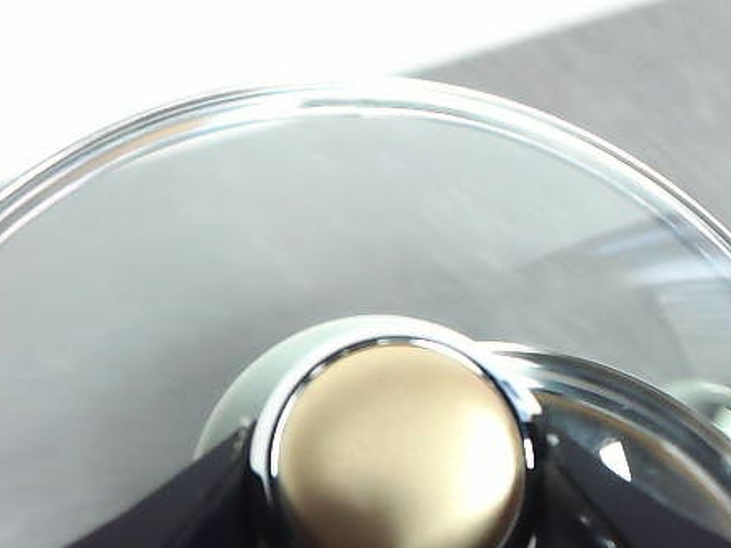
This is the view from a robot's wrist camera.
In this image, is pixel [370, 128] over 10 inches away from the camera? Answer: Yes
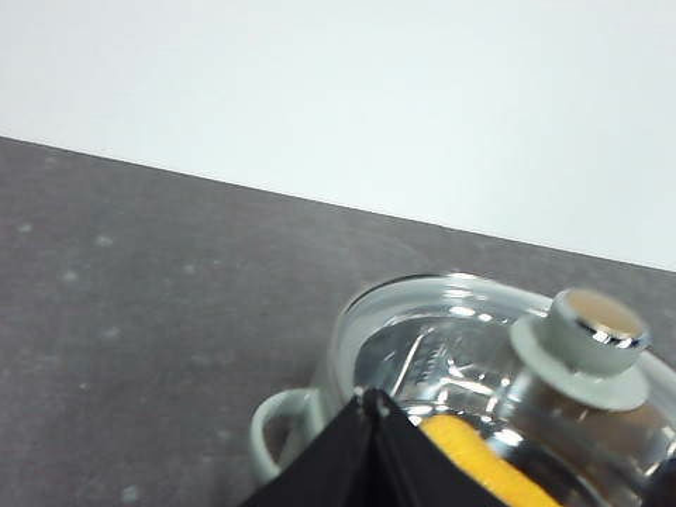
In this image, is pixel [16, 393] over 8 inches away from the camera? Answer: Yes
